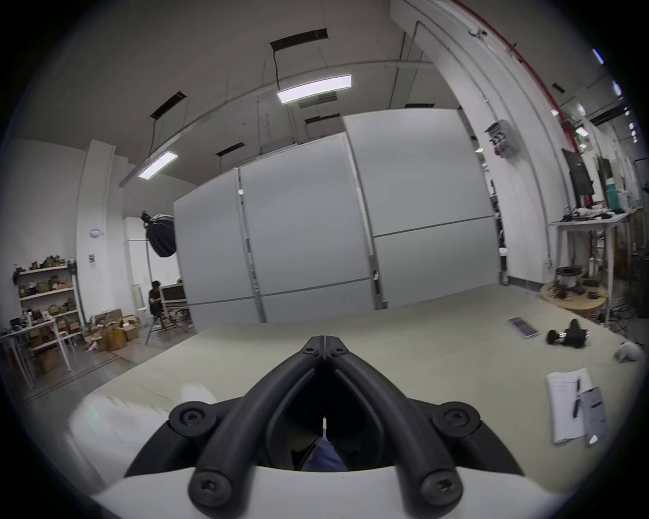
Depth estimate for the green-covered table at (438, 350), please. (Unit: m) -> I'd estimate 0.53 meters.
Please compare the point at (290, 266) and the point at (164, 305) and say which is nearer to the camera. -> The point at (290, 266) is nearer the lens.
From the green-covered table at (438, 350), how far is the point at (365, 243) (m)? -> Around 1.04 meters.
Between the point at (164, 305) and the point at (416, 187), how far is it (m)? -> Around 4.95 meters.
